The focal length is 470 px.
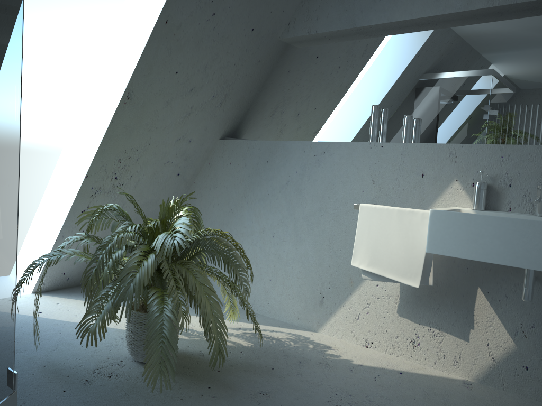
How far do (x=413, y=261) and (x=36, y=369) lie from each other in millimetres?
1927

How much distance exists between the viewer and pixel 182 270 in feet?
7.29

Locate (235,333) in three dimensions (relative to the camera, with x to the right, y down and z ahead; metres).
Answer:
(-0.22, 0.81, 2.90)

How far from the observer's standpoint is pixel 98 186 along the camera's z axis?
312cm

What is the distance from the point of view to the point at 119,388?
2.11 meters

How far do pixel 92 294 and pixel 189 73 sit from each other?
1481 mm

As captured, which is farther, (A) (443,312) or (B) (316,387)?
(A) (443,312)

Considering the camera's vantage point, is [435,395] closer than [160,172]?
Yes

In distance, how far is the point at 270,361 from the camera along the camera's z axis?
2522 millimetres

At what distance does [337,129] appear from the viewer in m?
3.05

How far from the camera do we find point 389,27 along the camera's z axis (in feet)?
9.15

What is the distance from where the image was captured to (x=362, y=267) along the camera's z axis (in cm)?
258

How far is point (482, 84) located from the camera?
250cm

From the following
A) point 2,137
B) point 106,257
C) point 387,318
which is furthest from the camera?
point 387,318

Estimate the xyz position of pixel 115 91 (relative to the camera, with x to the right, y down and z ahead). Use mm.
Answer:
(-915, -656, 2764)

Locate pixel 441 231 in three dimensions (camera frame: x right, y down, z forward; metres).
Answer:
(0.77, 0.13, 2.13)

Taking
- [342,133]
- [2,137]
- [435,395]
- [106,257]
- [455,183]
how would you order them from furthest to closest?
1. [342,133]
2. [455,183]
3. [435,395]
4. [106,257]
5. [2,137]

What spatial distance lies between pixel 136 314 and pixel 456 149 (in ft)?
6.09

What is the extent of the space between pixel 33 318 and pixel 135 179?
1.10m

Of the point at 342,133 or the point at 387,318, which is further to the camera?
the point at 342,133

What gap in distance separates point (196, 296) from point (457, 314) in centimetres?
138

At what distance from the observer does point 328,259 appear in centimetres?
297

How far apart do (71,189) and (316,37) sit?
6.24ft
